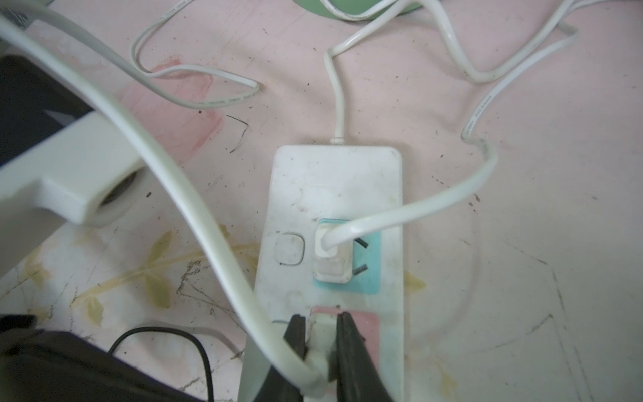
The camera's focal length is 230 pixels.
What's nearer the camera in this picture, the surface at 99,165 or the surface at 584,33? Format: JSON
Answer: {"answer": "surface at 99,165"}
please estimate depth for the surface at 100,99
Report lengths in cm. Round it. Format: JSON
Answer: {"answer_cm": 7}
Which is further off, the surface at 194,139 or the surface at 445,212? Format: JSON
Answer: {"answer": "surface at 194,139"}
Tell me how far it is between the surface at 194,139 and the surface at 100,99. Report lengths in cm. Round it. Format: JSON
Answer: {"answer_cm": 12}
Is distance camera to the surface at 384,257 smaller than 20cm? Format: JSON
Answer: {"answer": true}
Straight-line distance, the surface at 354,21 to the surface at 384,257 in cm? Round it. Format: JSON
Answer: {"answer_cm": 19}
